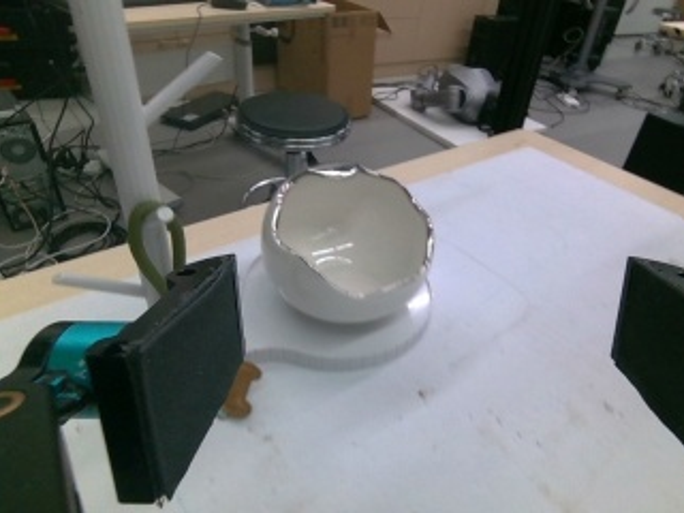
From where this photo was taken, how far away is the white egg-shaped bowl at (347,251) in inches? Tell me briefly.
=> Roughly 16.0 inches.
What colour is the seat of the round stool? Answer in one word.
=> Black
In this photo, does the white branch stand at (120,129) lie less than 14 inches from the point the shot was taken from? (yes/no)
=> yes
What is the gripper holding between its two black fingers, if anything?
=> Nothing
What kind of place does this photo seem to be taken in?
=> A cluttered lab or workshop
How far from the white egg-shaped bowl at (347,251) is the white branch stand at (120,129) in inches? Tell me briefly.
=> Around 8.5 inches, point to point.
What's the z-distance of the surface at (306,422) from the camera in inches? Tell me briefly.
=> Around 12.8 inches.
